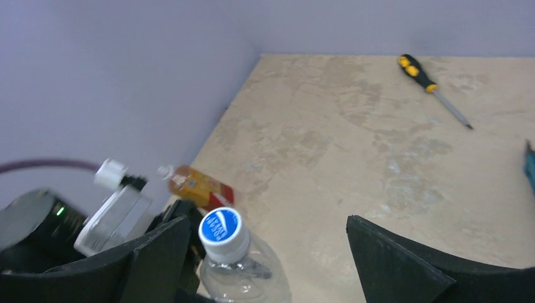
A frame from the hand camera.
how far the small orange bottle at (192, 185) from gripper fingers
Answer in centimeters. 43.1
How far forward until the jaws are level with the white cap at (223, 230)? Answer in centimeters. 1.3
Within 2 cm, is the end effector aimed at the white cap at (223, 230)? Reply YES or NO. NO
